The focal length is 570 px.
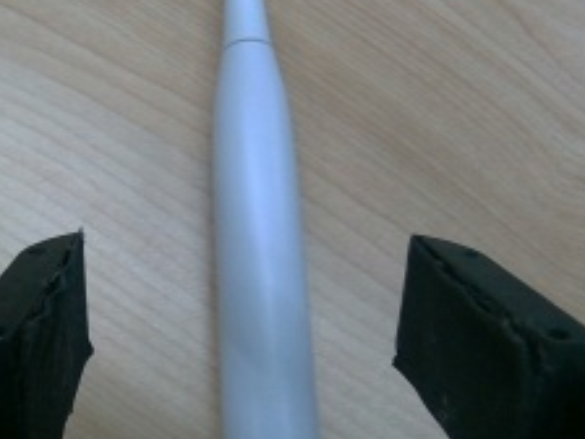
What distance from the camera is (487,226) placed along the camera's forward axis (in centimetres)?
19.4

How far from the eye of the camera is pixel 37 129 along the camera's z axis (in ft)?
0.55

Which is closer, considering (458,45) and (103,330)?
(103,330)

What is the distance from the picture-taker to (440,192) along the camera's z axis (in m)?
0.19

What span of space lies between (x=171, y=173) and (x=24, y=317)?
4.35 inches

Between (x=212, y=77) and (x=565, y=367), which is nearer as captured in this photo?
(x=565, y=367)

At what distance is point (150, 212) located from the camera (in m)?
0.17

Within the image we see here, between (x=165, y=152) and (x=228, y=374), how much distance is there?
0.234 feet

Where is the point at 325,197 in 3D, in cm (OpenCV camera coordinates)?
(0.9, -0.7, 18.4)

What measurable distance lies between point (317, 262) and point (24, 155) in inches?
3.75

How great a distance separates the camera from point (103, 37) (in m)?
0.18

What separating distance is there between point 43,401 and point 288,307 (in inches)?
3.44

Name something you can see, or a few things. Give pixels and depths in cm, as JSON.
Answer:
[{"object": "toothbrush", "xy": [257, 249], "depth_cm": 15.3}]

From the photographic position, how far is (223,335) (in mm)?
152

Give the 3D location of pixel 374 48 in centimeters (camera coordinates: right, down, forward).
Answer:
(2.7, -5.9, 20.4)

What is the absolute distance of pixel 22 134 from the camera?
0.542 ft

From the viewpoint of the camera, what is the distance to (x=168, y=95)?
0.594ft
